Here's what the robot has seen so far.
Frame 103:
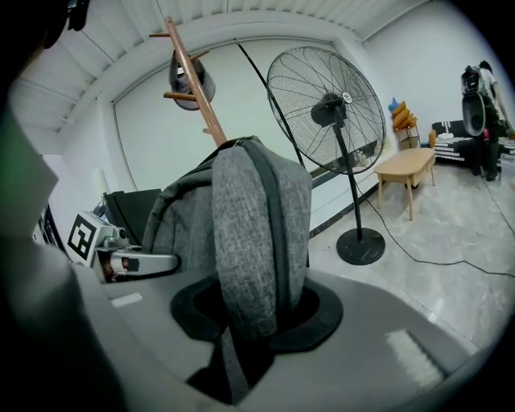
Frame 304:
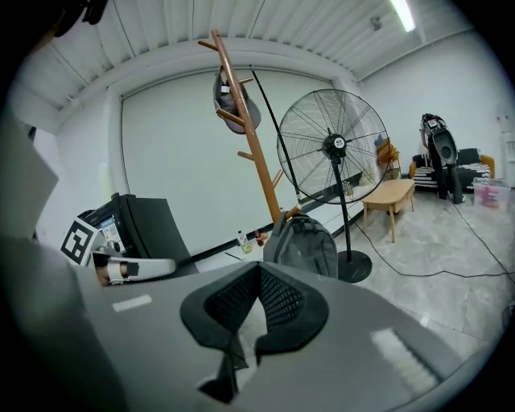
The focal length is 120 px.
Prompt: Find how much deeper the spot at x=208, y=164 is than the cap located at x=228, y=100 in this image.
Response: ~780 millimetres

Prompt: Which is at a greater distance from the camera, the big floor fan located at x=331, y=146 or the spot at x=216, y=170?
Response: the spot at x=216, y=170

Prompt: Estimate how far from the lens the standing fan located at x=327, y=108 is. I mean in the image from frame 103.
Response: ~512 millimetres

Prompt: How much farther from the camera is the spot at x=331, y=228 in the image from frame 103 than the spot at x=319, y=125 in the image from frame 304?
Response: 535 millimetres

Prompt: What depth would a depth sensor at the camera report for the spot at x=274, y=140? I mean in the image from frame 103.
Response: ~1177 millimetres

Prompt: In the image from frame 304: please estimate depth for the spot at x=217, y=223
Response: ~1187 millimetres

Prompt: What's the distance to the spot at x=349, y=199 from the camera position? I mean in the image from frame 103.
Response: ~1236 millimetres

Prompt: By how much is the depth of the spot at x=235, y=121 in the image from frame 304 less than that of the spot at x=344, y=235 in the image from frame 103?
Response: 672 millimetres

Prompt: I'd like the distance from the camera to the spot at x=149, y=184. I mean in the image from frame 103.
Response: ~1022 millimetres

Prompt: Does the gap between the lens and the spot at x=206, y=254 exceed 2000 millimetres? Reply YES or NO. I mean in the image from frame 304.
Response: NO

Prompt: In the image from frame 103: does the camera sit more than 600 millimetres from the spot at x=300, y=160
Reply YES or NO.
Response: YES

